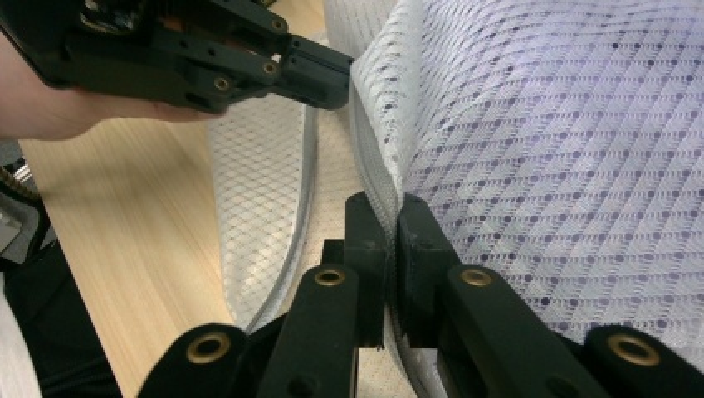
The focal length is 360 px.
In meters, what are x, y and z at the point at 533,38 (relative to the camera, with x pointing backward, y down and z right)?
(-0.201, -0.091, 0.103)

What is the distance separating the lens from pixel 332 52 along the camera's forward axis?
0.165 m

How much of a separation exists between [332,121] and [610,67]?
0.522ft

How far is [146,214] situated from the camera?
9.50 inches

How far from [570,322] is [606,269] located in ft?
0.105

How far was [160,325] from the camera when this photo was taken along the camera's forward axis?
21.0 cm

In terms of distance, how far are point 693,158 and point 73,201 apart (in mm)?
378

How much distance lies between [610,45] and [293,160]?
0.193 m

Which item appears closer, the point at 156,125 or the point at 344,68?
the point at 344,68

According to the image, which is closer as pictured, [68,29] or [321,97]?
[68,29]

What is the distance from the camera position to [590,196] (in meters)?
0.179

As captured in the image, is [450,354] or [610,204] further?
[610,204]

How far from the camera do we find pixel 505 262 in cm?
17.3

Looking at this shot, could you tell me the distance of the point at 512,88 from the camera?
0.196 meters

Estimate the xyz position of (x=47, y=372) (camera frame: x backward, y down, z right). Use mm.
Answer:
(-256, 123, -216)

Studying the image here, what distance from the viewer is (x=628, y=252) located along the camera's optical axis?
0.549 feet

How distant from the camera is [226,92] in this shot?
0.452 ft

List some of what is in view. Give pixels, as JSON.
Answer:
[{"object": "mesh bag", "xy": [540, 150]}]
